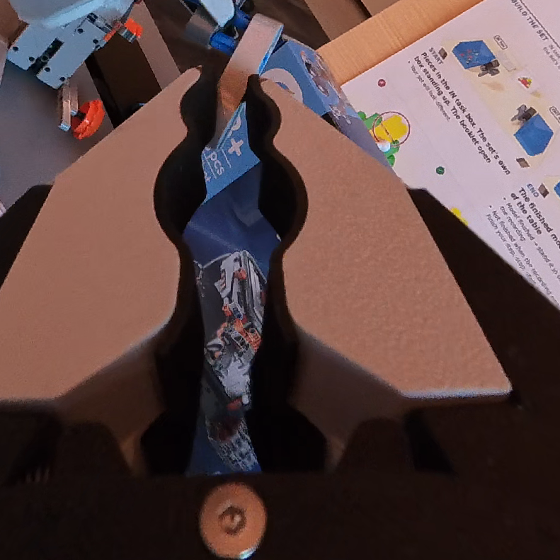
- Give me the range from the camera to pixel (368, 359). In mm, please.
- 74 mm.
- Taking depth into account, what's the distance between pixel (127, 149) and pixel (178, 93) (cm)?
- Approximately 2.0 cm.
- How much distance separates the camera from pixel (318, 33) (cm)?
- I'd say 454.4 cm.
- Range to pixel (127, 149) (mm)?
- 100 mm.
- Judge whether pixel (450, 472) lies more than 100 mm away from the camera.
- no
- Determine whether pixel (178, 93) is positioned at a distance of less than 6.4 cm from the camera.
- no
